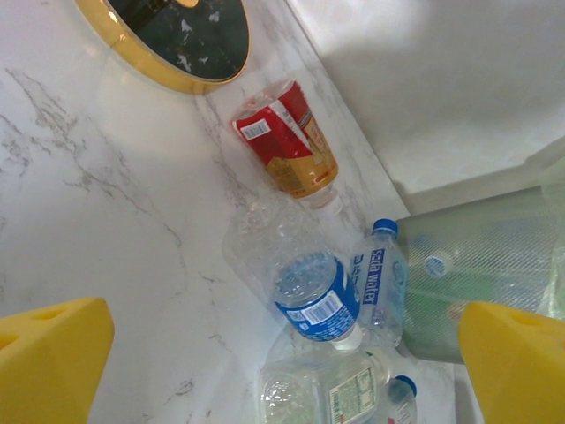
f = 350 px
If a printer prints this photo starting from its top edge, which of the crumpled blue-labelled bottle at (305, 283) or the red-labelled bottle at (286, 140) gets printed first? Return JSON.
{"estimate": "the red-labelled bottle"}

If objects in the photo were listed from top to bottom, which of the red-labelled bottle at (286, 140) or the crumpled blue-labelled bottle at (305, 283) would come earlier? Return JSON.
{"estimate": "the red-labelled bottle"}

